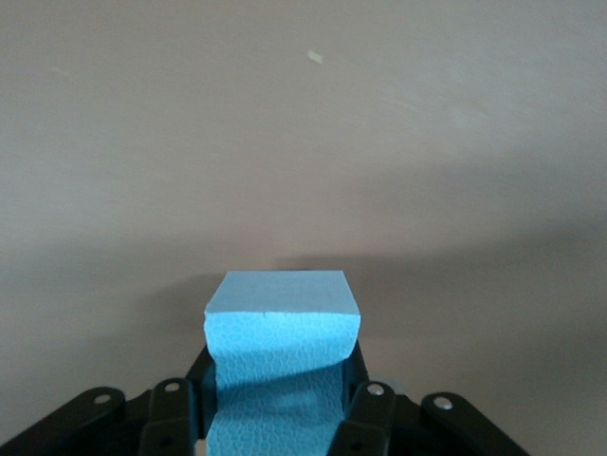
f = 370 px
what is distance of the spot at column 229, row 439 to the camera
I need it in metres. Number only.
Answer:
0.138
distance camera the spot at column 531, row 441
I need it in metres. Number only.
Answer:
0.247
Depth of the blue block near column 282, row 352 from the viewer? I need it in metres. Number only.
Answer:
0.136
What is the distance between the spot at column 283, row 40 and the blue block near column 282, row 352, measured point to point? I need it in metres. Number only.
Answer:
0.168
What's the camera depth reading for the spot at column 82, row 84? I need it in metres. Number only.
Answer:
0.202
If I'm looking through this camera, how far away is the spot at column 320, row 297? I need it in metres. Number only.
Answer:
0.149
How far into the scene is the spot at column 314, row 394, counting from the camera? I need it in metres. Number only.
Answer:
0.139
